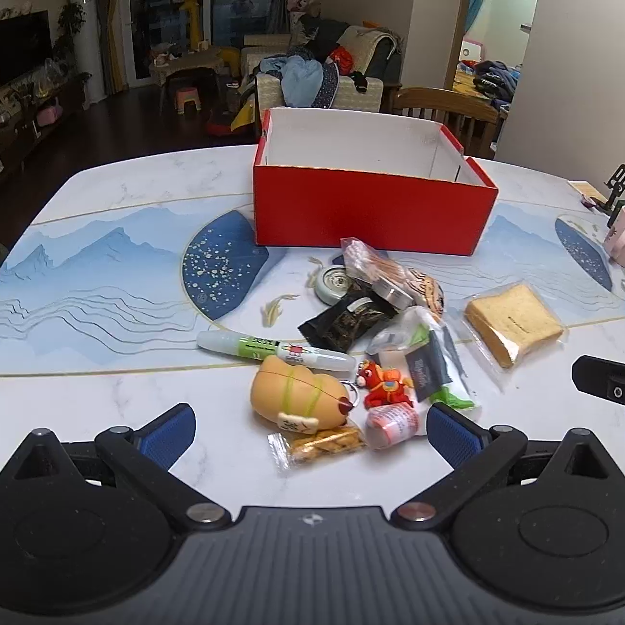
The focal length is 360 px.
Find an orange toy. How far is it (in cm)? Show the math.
Location: (301, 392)
Endpoints: (252, 382), (348, 417)
Size in pixels = √((348 - 252)² + (417 - 382)²) = 102 px
True size ≈ 7.5 cm
Depth = focal length × true size / size in pixels = 360 × 7.5 / 102 = 26.5 cm
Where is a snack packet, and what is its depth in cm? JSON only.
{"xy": [320, 445], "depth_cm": 25.9}
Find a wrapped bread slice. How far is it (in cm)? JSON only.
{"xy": [513, 325], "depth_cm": 34.2}
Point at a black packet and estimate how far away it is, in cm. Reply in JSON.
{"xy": [347, 325], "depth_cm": 31.9}
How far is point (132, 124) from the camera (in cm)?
264.0
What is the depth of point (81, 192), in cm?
51.3
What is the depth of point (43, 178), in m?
2.019
